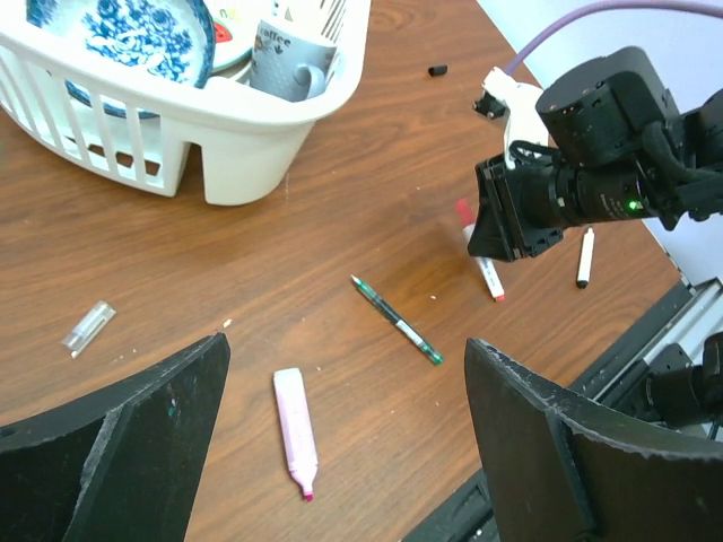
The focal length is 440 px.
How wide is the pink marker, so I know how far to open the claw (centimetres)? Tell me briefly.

2.3 cm, roughly.

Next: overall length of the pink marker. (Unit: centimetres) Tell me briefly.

10.2 cm, roughly.

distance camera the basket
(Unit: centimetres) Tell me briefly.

The camera is 34.4 cm from the basket.

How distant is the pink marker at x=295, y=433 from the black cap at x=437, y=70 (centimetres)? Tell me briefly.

The distance is about 52.9 cm.

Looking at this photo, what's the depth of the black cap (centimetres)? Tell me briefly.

About 63.0 cm.

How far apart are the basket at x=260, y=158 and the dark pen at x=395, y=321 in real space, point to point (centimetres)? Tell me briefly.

It comes to 19.8 cm.

